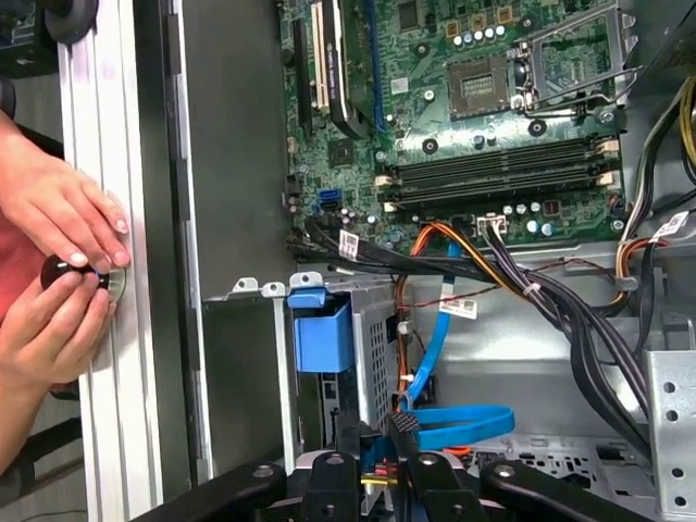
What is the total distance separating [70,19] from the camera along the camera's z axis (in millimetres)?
470

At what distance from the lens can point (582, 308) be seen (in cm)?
23.7

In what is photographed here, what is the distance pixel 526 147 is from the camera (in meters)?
0.297

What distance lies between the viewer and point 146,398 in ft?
1.486

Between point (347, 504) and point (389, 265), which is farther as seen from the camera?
point (389, 265)

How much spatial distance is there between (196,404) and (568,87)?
0.300 metres

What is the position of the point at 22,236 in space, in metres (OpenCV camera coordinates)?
(-0.474, -0.043, 0.626)

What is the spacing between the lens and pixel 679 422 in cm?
15.2

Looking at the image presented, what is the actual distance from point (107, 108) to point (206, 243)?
0.347 metres

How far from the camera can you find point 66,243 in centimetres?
40.8

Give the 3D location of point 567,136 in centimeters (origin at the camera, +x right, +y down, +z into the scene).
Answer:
(15.3, -8.9, 29.5)

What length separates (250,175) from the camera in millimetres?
300

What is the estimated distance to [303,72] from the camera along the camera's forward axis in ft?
1.169

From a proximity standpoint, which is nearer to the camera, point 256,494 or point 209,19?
point 256,494

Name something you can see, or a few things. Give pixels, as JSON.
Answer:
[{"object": "blue flat cable", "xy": [462, 420]}]

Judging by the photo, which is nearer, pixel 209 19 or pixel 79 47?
pixel 209 19

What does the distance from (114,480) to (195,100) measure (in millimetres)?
434

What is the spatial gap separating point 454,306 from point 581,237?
10.2 cm
